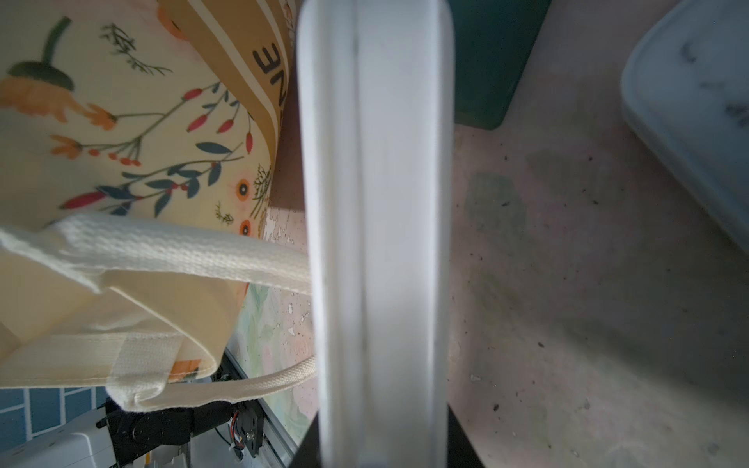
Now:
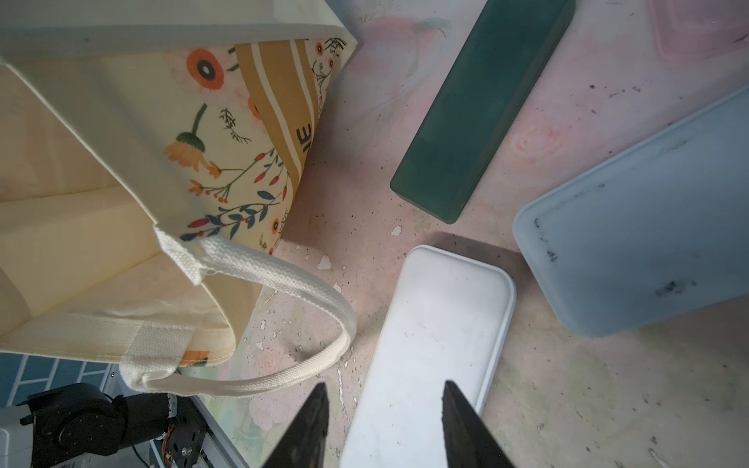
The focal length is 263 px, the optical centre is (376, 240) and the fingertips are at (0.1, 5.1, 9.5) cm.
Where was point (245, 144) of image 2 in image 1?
[160, 76]
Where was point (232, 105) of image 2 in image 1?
[126, 19]
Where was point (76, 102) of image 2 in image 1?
out of view
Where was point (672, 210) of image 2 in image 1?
out of view
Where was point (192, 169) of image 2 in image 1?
[52, 119]
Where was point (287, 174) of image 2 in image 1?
[248, 117]
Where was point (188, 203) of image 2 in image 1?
[55, 173]
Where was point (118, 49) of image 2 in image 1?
out of view
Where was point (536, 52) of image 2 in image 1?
out of view
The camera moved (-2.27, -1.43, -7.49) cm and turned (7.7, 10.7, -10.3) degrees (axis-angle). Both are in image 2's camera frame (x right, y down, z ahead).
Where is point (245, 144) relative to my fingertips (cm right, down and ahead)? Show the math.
Same point in image 1: (160, 76)
Lens distortion: small
With the camera's turn undone = (160, 76) rotated by (-7.7, -10.7, 10.3) degrees = (124, 56)
Shift in x = 124 - 245 = -121 px
Pixels from centre = 124 - 376 = -252 px
Depth = (focal length * move right - pixels from centre * move ahead) / shift = (263 * (-2.27) - (-252) * (-7.49)) / (-121) = (-597.01 - 1887.48) / (-121) = -2484.49 / (-121) = 20.5 cm
Right of the camera ≈ -10.2 cm
Down from the camera ≈ -7.1 cm
Offset = (right, down, depth) - fingertips = (-10.2, -7.1, 20.5) - (0.1, 5.1, 9.5) = (-10.3, -12.2, 11.0) cm
Between the fingers? no
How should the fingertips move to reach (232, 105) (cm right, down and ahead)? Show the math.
Same point in image 1: (126, 19)
Lens distortion: small
With the camera's turn undone = (126, 19) rotated by (-7.7, -10.7, 10.3) degrees = (101, -8)
Shift in x = 101 - 232 = -131 px
Pixels from centre = 101 - 376 = -275 px
Depth = (focal length * move right - pixels from centre * move ahead) / shift = (263 * (-2.27) - (-275) * (-7.49)) / (-131) = (-597.01 - 2059.75) / (-131) = -2656.76 / (-131) = 20.3 cm
Right of the camera ≈ -11.1 cm
Down from the camera ≈ -9.8 cm
Offset = (right, down, depth) - fingertips = (-11.1, -9.8, 20.3) - (0.1, 5.1, 9.5) = (-11.2, -14.9, 10.8) cm
Between the fingers? no
